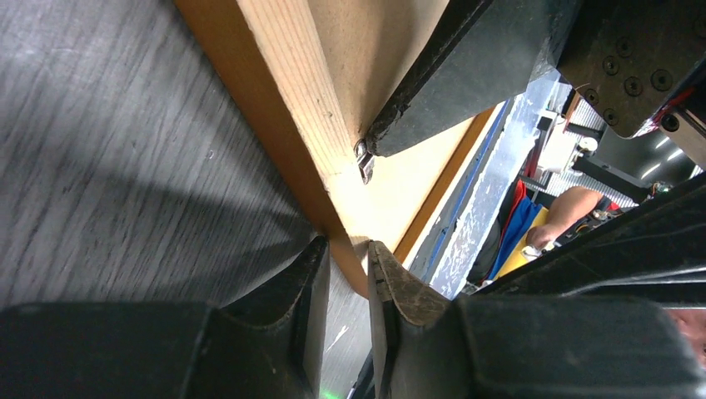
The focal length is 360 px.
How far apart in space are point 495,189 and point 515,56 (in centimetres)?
52.5

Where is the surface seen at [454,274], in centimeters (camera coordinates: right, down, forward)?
(16.6, 11.9, 58.6)

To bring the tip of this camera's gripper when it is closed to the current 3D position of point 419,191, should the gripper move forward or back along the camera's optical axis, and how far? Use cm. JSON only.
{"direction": "forward", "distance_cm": 6.9}

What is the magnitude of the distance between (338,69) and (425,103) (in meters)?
0.03

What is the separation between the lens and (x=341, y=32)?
101mm

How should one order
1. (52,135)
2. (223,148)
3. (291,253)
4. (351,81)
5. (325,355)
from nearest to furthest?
(52,135) → (223,148) → (351,81) → (291,253) → (325,355)

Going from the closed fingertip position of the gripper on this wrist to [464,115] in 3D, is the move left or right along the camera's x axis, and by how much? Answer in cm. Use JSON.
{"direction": "right", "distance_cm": 4.4}

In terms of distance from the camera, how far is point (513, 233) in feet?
3.38

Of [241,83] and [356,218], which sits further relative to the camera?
[356,218]

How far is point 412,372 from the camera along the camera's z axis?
0.06m

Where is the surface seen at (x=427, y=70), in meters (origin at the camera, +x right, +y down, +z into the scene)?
(0.023, -0.040, 0.109)

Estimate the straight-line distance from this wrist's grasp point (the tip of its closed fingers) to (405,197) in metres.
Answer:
0.06

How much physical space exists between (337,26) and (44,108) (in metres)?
0.07

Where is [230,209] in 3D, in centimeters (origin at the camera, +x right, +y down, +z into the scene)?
(-3.5, 0.2, 10.3)

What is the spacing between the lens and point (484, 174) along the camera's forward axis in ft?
1.46

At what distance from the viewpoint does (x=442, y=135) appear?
214mm

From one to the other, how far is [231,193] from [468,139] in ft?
0.63

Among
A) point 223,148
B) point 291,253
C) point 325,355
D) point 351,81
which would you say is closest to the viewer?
point 223,148

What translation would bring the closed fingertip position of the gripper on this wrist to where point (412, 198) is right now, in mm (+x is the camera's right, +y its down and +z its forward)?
(38, -20, 64)

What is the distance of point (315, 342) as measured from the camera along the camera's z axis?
93mm

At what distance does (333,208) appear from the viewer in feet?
0.38

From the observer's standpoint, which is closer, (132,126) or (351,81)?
(132,126)

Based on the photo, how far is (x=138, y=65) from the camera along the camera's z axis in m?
0.07

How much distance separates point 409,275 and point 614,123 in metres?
0.09

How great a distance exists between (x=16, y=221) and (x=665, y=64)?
154 millimetres

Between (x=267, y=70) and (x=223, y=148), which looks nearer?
(x=267, y=70)

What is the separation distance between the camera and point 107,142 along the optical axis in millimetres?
68
